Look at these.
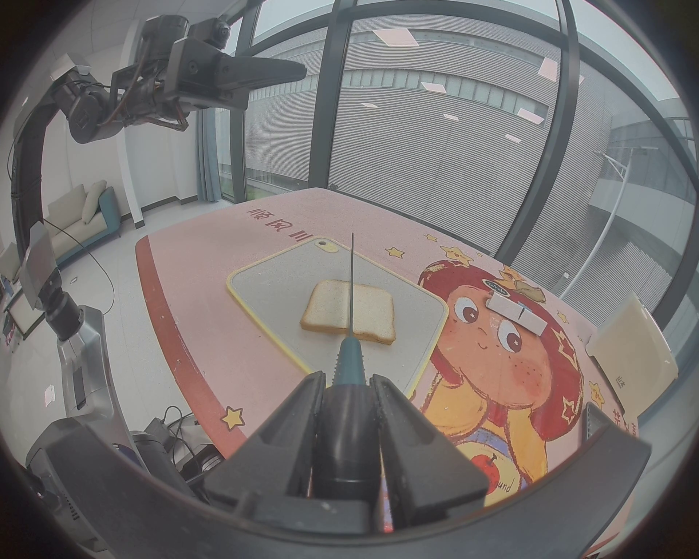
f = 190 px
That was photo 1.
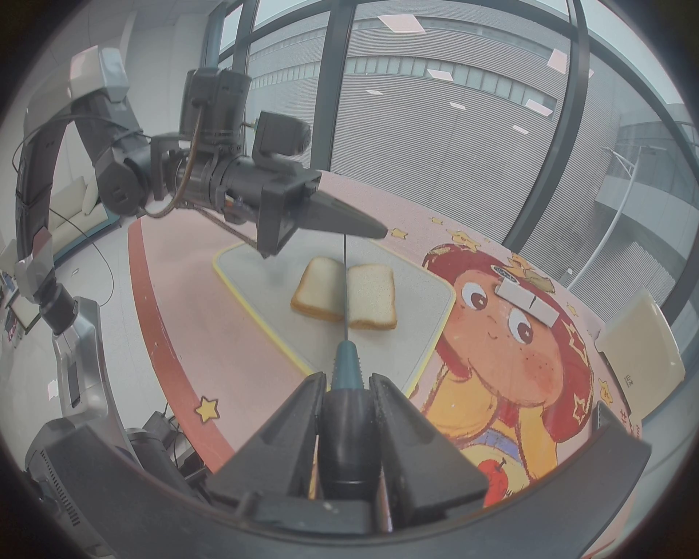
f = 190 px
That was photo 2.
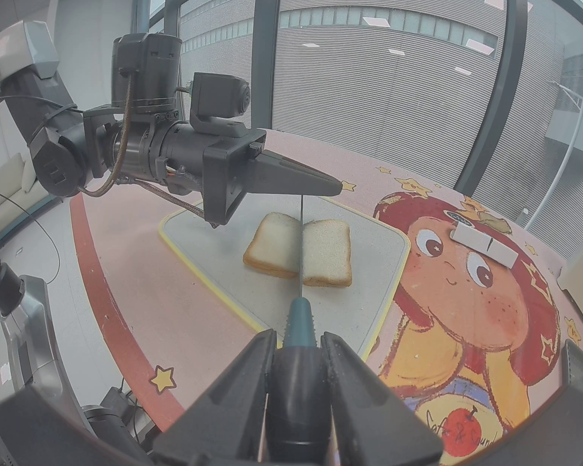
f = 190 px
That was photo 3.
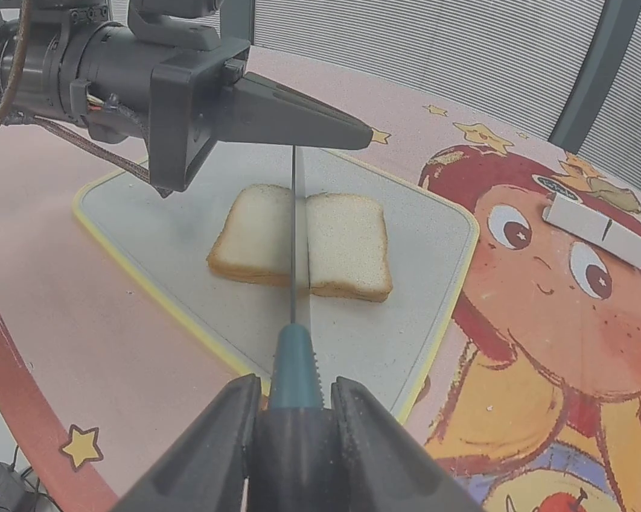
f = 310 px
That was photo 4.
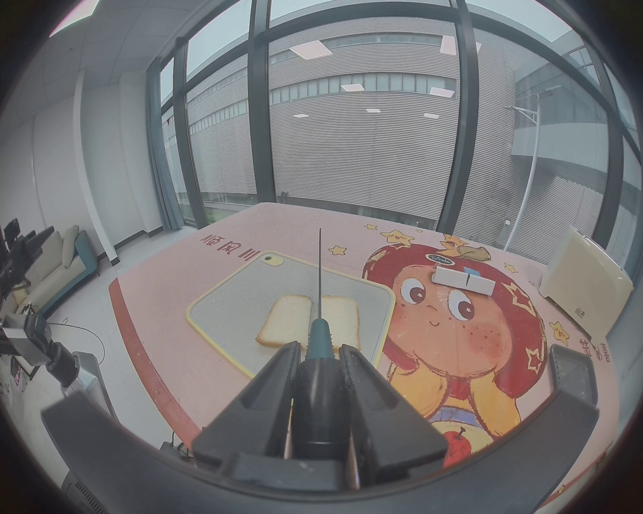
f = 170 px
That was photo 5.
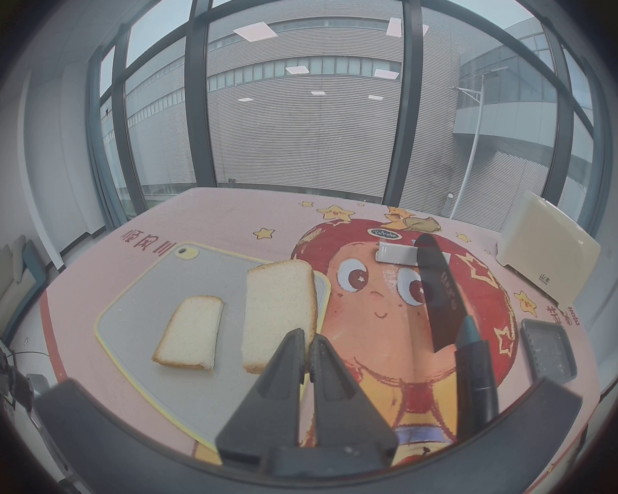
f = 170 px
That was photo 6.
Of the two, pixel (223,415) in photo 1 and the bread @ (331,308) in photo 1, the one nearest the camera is pixel (223,415) in photo 1.
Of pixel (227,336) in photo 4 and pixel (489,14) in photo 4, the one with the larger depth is pixel (489,14) in photo 4.
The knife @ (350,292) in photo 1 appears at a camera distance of 223 mm.
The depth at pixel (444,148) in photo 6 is 777 mm.
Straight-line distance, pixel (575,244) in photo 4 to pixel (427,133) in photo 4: 198 mm.
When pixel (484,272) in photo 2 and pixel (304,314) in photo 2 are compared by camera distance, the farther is pixel (484,272) in photo 2.
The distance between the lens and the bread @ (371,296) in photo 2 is 183 mm.
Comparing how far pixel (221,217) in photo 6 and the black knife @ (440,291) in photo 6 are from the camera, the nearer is the black knife @ (440,291) in photo 6.
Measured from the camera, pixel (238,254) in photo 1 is 276 mm away.
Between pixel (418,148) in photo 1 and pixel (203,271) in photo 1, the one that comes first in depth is pixel (203,271) in photo 1.
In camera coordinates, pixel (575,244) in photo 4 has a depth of 237 mm.
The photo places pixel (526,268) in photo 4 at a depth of 209 mm.
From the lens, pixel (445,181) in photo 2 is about 1002 mm away.
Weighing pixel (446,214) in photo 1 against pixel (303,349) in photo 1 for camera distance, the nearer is pixel (303,349) in photo 1.
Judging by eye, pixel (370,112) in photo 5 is 895 mm from the camera.
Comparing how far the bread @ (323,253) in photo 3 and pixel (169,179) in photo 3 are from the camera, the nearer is pixel (169,179) in photo 3.
